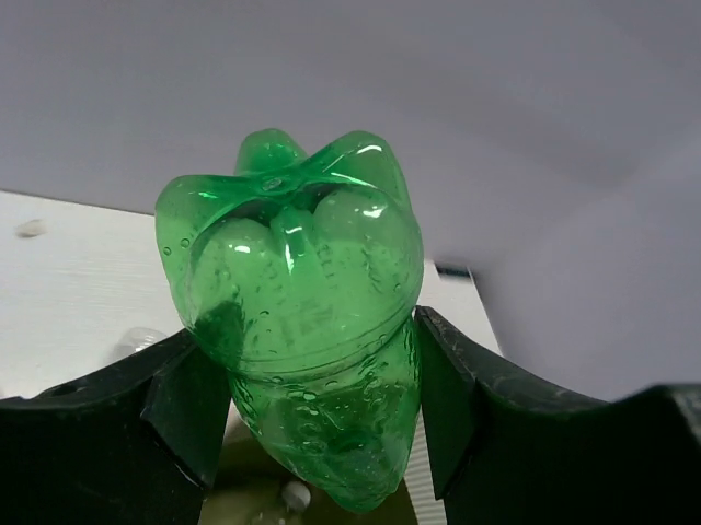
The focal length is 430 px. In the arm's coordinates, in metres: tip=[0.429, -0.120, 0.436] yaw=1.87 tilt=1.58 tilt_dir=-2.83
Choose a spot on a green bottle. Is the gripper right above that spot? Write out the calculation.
Green bottle: pixel (297, 284)
Where the gripper would land: (115, 511)
Offset right in the image ≈ -0.030 m (measured in the arm's xy plane; from this camera angle, the point appears right of the landing spot)
Offset up in the image ≈ -0.025 m (measured in the arm's xy plane; from this camera angle, the point appears above the landing spot)
Image right, in the arm's axes = (cos(yaw), sin(yaw)) = (cos(1.87), sin(1.87)) = (-0.295, 0.956)
Image up, in the arm's axes = (-sin(yaw), cos(yaw)) = (-0.956, -0.295)
Move = offset right * image right + offset up * image up = -0.030 * (-0.295, 0.956) + (-0.025) * (-0.956, -0.295) = (0.033, -0.021) m
New position = tip + move = (0.429, -0.120) + (0.033, -0.021) = (0.462, -0.141) m
Distance to move = sqrt(0.033^2 + (-0.021)^2) = 0.039 m
Lined up (within 0.02 m)? 0.039 >= 0.02, so no
